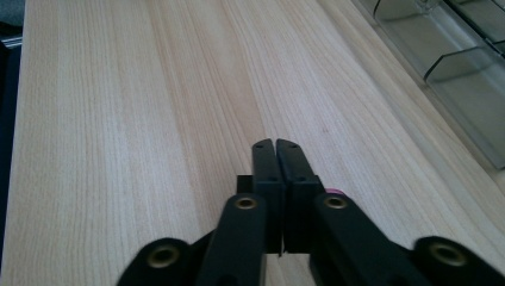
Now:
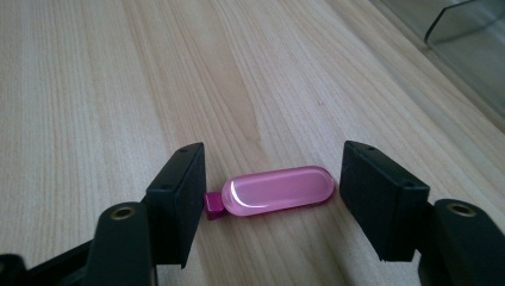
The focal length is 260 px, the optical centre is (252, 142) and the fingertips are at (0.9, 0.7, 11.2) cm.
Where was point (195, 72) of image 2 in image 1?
[214, 91]
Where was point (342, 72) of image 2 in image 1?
[347, 102]
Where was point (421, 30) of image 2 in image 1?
[421, 69]
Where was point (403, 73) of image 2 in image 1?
[401, 107]
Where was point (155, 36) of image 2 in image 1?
[179, 53]
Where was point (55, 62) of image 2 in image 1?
[87, 71]
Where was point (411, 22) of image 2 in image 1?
[413, 60]
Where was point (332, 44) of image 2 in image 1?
[340, 75]
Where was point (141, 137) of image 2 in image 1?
[162, 149]
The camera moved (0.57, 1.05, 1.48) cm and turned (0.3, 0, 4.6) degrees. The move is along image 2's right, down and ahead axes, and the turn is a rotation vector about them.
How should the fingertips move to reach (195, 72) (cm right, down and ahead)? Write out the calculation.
Same point in image 1: (214, 91)
Lens distortion: small
With the camera's turn undone = (214, 91) rotated by (-0.3, 0, -4.6) degrees = (210, 96)
Disparity in y = 96 - 72 = 24 px
Pixels from centre = 96 - 142 = -46 px
Depth = (focal length × move down - pixels from centre × move ahead) / disparity = (260 × 1.05 - (-46) × 1.48) / 24 = (273 - (-68.08)) / 24 = 341.08 / 24 = 14.2 cm
Right of the camera = (x - centre x) × depth / focal length = (195 - 252) × 14.2 / 260 = -3.1 cm
Down from the camera = (y - centre y) × depth / focal length = (72 - 142) × 14.2 / 260 = -3.8 cm
Offset = (right, down, depth) - fingertips = (-3.1, -3.8, 14.2) - (0.9, 0.7, 11.2) = (-4.0, -4.5, 3.0) cm
Between the fingers? no
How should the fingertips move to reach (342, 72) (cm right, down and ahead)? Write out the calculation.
Same point in image 1: (347, 102)
Lens distortion: small
With the camera's turn undone = (347, 102) rotated by (-0.3, 0, -4.6) degrees = (343, 96)
Disparity in y = 96 - 72 = 24 px
Pixels from centre = 96 - 142 = -46 px
Depth = (focal length × move down - pixels from centre × move ahead) / disparity = (260 × 1.05 - (-46) × 1.48) / 24 = (273 - (-68.08)) / 24 = 341.08 / 24 = 14.2 cm
Right of the camera = (x - centre x) × depth / focal length = (342 - 252) × 14.2 / 260 = 4.9 cm
Down from the camera = (y - centre y) × depth / focal length = (72 - 142) × 14.2 / 260 = -3.8 cm
Offset = (right, down, depth) - fingertips = (4.9, -3.8, 14.2) - (0.9, 0.7, 11.2) = (4.0, -4.5, 3.0) cm
Between the fingers? no
